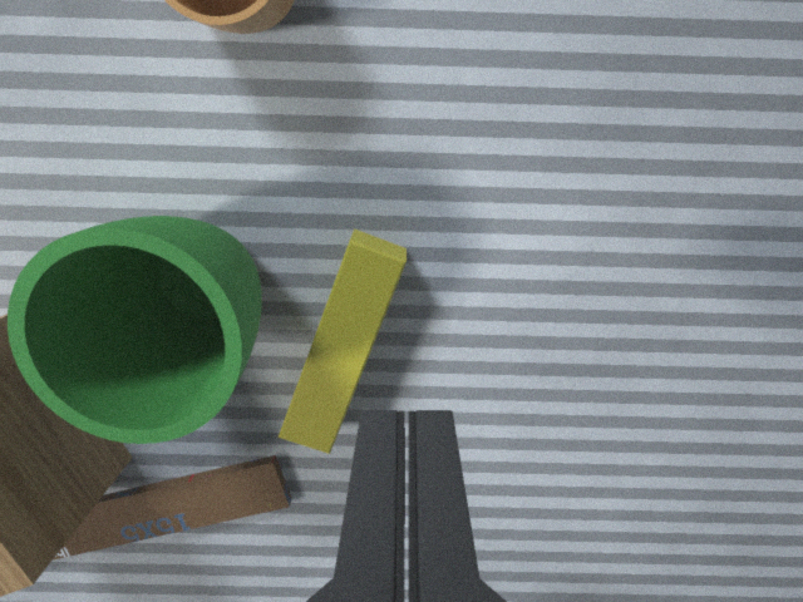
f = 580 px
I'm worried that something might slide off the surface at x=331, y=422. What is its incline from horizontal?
1°
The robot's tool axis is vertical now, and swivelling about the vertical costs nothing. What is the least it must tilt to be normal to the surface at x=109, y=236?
0°
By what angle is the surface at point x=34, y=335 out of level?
89°
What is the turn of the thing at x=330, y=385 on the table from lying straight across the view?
69°
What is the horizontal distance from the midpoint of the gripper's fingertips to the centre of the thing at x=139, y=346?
70 mm
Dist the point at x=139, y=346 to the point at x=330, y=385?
62 mm
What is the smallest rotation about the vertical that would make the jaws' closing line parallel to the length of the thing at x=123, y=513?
14°
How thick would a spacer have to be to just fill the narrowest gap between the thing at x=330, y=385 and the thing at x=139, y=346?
19 mm
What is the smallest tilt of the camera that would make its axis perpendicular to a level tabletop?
18°
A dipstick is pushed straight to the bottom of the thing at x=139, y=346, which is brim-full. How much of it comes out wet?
59 mm
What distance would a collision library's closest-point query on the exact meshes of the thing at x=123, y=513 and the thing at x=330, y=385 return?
20 mm
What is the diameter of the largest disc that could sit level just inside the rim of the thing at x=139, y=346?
50 mm
